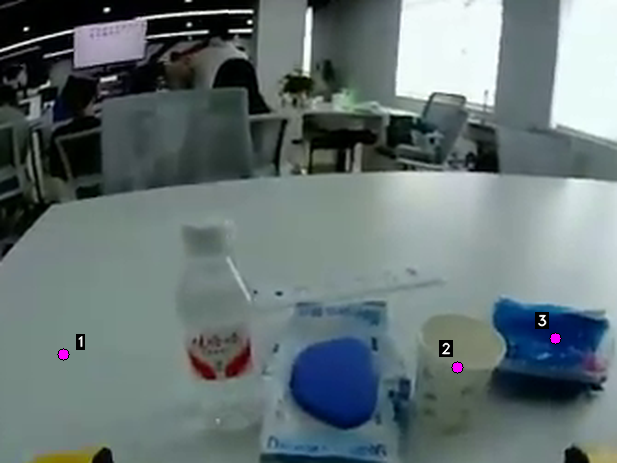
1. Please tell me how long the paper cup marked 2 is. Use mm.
around 93 millimetres
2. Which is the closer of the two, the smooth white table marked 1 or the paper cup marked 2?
the paper cup
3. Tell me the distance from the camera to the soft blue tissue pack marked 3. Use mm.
around 354 millimetres
